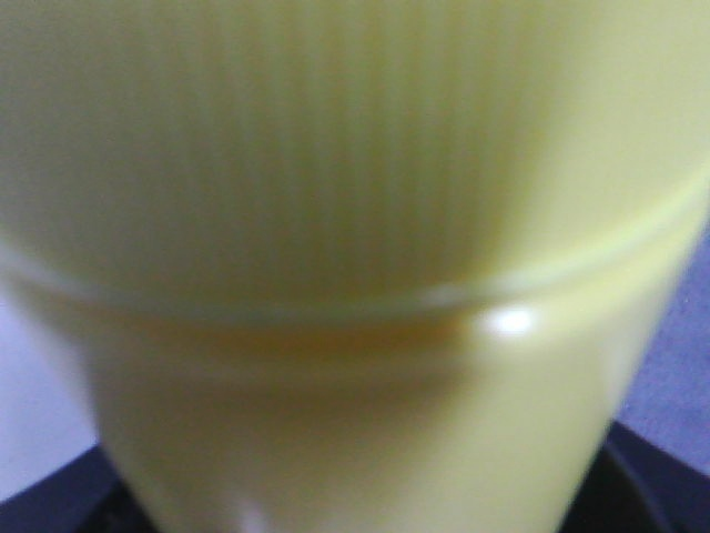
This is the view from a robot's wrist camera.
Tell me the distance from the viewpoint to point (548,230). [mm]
210
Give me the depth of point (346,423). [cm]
10.4
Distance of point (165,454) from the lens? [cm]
10.3
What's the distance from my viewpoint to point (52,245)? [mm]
109
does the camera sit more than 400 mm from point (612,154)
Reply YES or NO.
NO.
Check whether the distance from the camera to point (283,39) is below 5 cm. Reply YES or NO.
NO.
